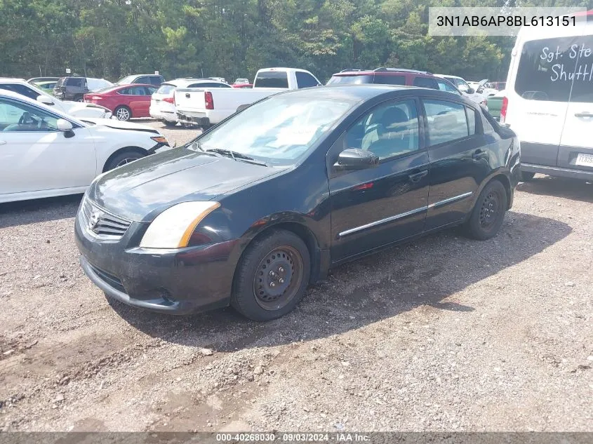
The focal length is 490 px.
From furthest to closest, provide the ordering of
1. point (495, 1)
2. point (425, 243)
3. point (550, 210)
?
1. point (495, 1)
2. point (550, 210)
3. point (425, 243)

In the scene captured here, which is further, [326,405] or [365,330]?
[365,330]

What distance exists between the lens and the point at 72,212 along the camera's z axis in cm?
654

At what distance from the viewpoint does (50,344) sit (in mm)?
3422

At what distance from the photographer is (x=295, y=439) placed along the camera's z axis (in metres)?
2.59

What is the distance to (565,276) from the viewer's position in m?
4.73

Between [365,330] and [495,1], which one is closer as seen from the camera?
[365,330]

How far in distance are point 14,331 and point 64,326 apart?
34cm

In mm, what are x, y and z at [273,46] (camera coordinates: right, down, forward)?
(-1994, -15106, 42531)

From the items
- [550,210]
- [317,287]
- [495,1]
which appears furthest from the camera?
[495,1]

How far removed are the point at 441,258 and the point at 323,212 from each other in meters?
1.87

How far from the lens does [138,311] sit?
3.87m

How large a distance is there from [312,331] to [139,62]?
127 feet

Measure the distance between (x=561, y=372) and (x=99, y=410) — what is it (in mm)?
2855

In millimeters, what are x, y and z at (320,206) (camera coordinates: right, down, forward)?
(185, -120, 3826)

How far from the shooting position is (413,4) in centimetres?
5681

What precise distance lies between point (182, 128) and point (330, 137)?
1326cm

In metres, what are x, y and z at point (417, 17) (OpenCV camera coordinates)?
(12.84, -21.79, 52.53)

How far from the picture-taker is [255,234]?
347cm

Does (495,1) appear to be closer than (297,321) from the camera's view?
No

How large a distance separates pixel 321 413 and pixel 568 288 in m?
2.89

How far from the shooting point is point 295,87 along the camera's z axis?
47.3 feet

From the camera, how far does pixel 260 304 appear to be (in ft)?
12.0
